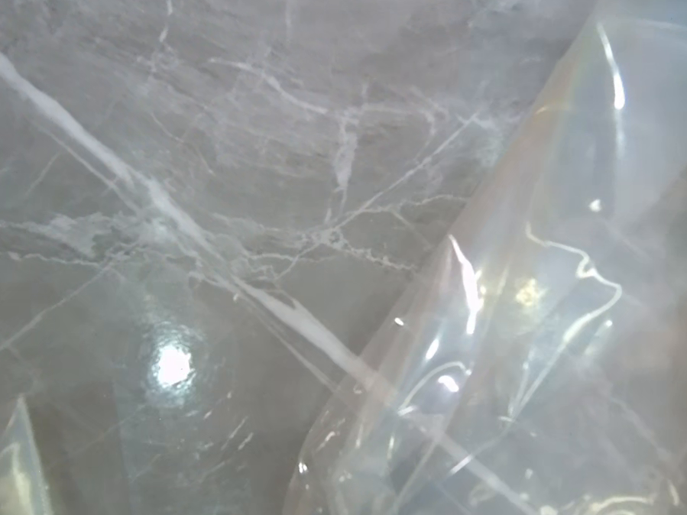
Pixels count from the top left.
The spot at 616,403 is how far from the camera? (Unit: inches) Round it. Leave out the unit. 5
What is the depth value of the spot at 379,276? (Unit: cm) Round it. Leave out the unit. 13
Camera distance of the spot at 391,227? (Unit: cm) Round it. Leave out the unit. 13
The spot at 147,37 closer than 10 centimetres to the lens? no
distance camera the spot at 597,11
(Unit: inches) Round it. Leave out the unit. 5
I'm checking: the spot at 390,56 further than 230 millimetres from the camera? no
